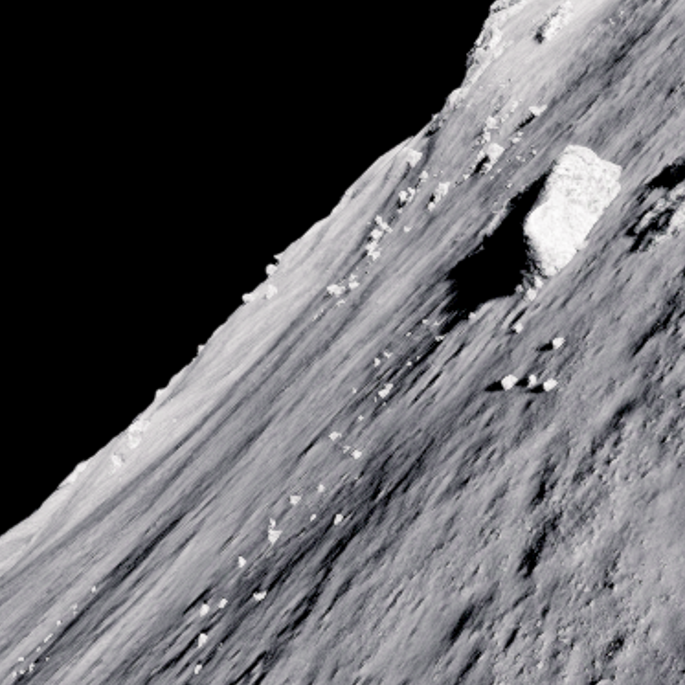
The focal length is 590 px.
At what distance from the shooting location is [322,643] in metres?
11.7

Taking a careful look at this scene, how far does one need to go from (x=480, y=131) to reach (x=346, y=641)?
2862 inches

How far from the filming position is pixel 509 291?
19135mm

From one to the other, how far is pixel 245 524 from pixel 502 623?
1572 centimetres

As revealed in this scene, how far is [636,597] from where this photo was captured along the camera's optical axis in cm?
673

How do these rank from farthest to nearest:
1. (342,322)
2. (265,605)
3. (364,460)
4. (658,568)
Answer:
(342,322), (364,460), (265,605), (658,568)

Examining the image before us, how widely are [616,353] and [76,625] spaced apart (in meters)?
31.8

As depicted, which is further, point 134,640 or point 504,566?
point 134,640

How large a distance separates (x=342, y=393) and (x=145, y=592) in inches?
440

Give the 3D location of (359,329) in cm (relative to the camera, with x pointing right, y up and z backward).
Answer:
(121, 104, -3849)

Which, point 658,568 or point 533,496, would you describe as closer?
point 658,568

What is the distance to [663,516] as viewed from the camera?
23.6 ft

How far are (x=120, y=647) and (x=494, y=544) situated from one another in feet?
59.5

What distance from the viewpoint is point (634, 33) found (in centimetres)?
4332

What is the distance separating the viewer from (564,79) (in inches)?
2189

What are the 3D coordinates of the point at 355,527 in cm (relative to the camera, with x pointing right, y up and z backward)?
(38, -419, -1445)

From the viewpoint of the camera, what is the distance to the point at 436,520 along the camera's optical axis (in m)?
11.6

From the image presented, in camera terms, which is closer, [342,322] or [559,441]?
[559,441]

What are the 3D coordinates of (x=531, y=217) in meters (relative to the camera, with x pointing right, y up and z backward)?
(5.50, 3.64, -16.25)

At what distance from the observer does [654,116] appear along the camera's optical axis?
72.9 feet

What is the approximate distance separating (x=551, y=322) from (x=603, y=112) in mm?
22275

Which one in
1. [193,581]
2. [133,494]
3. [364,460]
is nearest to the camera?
[364,460]

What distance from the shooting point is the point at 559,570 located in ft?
26.3
